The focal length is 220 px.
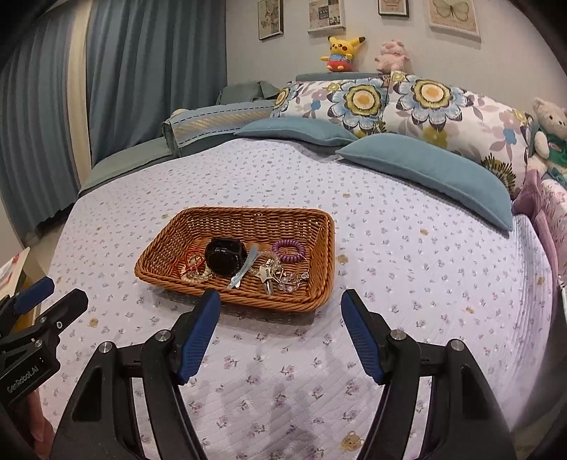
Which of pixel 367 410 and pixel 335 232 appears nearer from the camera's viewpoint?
pixel 367 410

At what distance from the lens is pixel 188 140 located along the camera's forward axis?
100.8 centimetres

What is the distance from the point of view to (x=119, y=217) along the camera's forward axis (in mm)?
502

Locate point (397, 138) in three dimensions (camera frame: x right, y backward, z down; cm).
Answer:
(39.7, -62.7, -34.1)

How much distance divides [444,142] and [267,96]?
1.431 m

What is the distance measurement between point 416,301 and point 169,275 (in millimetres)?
393

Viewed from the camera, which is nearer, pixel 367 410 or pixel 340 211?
pixel 367 410

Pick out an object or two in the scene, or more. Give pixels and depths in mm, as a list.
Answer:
- star charm [266,272]: 291 mm
- pale hair clip [243,271]: 310 mm

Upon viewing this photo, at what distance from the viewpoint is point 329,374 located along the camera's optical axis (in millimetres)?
200

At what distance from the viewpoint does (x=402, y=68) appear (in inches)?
27.50

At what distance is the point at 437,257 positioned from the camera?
13.87 inches

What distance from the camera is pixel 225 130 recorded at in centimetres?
110.2

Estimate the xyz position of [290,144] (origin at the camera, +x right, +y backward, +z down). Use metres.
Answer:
(0.030, -0.845, -0.377)

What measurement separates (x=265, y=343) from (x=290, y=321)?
0.147 ft

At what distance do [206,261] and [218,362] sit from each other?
0.475ft

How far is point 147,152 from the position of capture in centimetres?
127.0

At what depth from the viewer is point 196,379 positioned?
198mm

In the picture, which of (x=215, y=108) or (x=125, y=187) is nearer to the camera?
(x=125, y=187)
